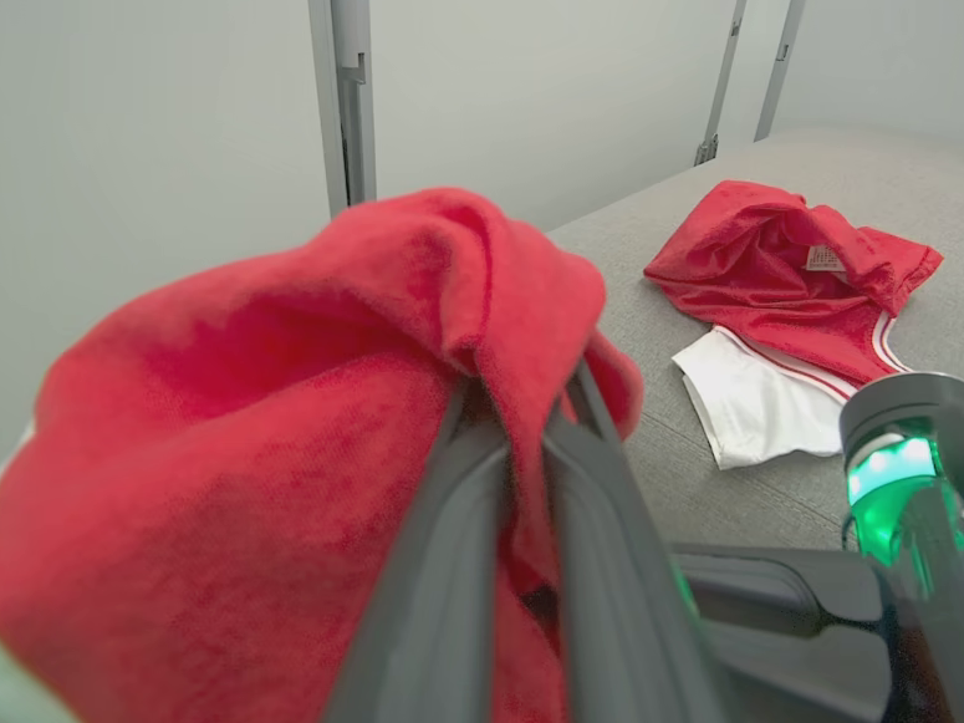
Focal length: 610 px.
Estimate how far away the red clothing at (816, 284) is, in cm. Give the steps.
Actual size ≈ 18.0 cm
Edges: (678, 229), (893, 316)
Size in the image = √((893 - 678)² + (316 - 229)²) = 232 px
Distance from the camera = focal length · actual size / size in the image = 610 · 18.0 / 232 = 47.3 cm
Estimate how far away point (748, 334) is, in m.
0.451
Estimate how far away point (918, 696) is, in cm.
10.7
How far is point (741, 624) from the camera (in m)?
0.125
